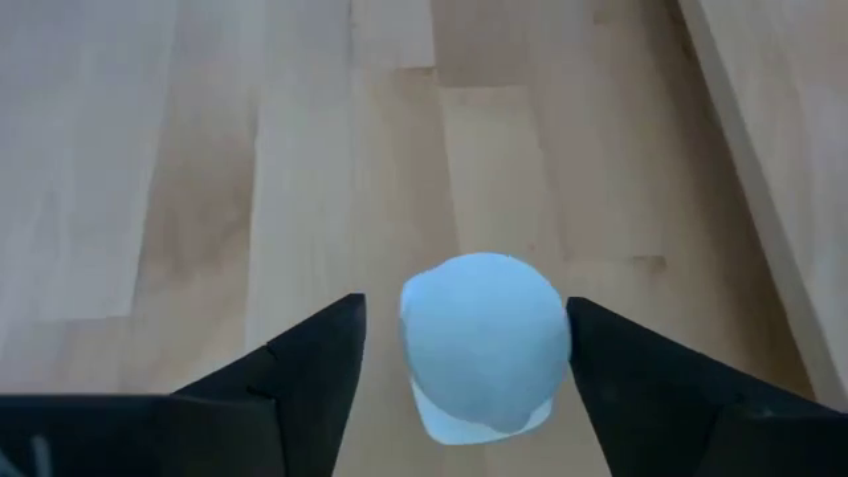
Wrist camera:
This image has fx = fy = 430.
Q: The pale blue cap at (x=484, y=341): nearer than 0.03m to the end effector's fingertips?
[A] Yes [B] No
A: [A] Yes
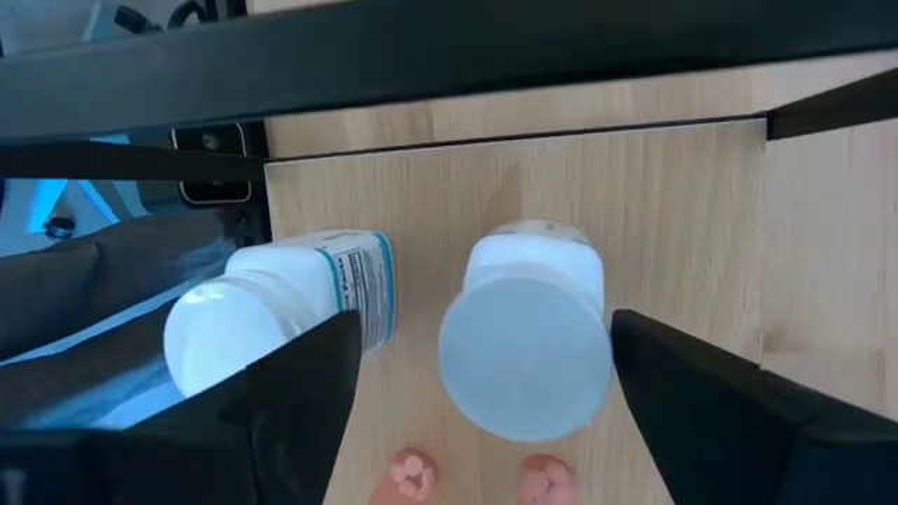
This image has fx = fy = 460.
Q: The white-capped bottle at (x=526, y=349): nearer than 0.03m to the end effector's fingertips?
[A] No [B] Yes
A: [B] Yes
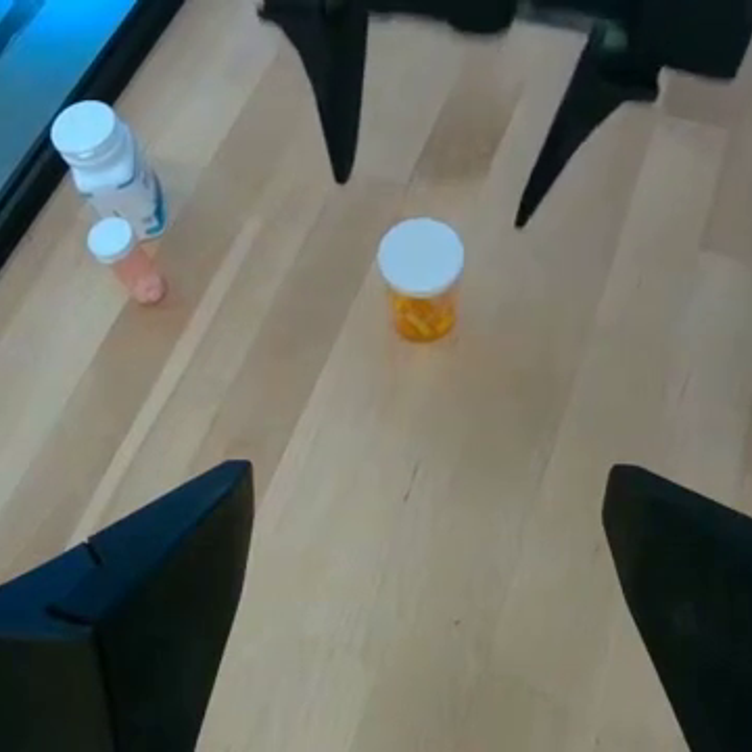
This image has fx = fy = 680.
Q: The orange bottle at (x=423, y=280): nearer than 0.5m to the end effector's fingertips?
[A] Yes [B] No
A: [A] Yes
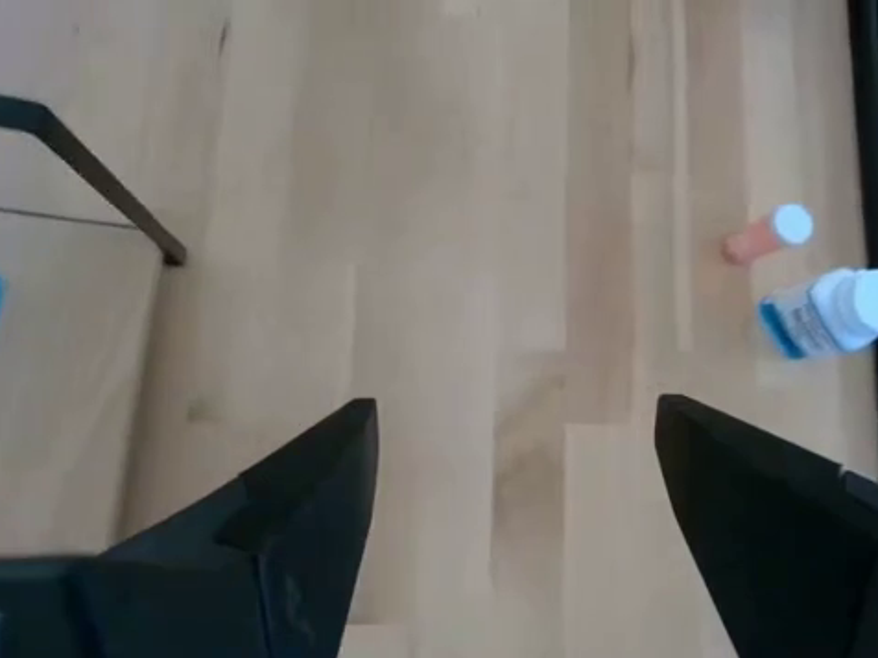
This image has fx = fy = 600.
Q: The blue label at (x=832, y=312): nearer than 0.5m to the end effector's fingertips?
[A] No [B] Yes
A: [B] Yes
